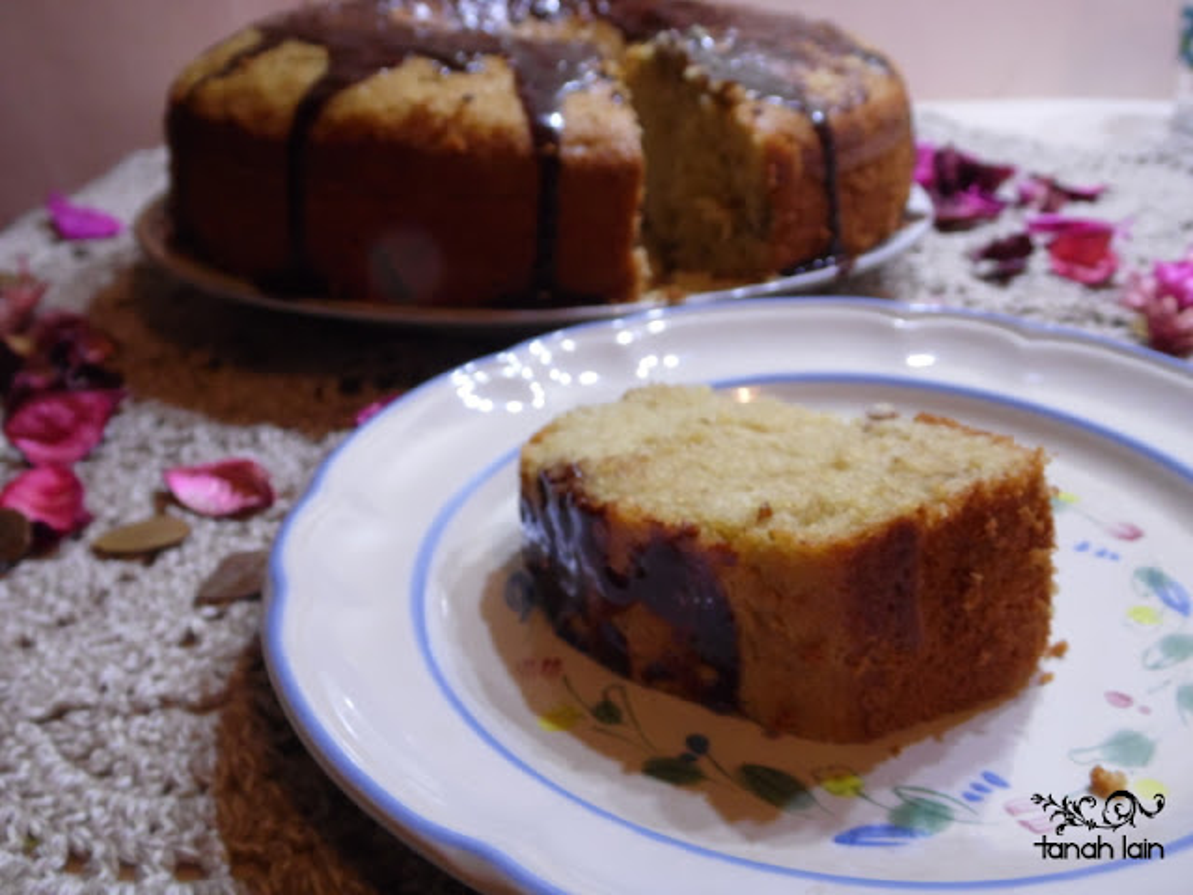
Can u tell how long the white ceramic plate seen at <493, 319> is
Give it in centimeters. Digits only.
24.5
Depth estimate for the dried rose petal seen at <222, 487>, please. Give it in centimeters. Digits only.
46.3
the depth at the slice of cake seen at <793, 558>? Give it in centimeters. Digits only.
32.9
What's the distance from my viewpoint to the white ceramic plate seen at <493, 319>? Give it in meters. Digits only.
0.517
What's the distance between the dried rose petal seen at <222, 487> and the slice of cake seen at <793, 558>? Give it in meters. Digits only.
0.190
